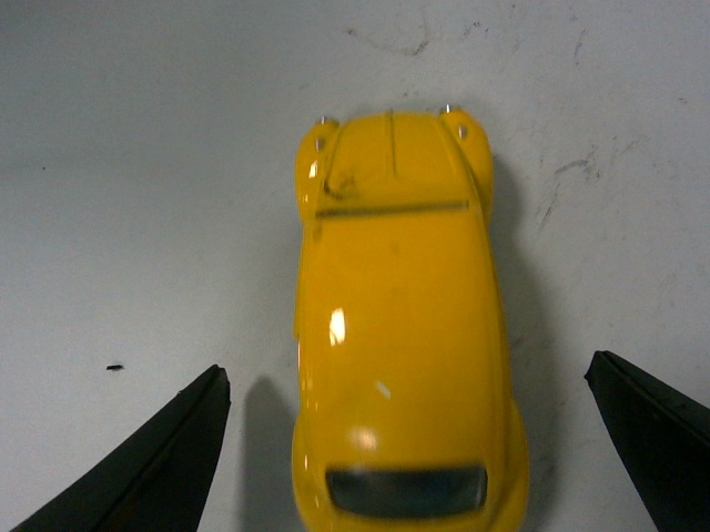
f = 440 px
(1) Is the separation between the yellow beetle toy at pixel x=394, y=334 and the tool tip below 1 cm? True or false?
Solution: False
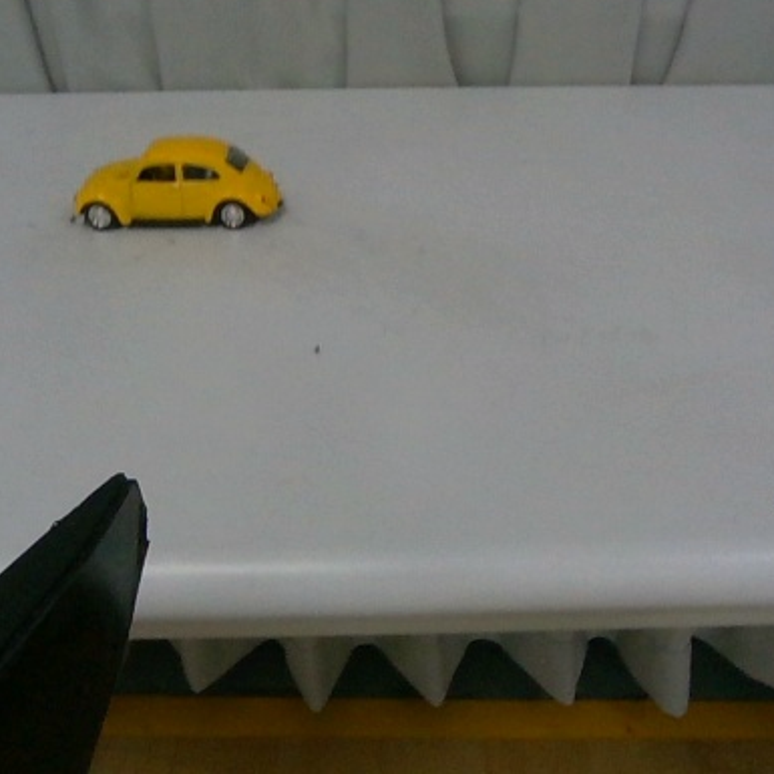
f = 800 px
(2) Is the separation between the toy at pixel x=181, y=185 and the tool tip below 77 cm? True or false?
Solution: True
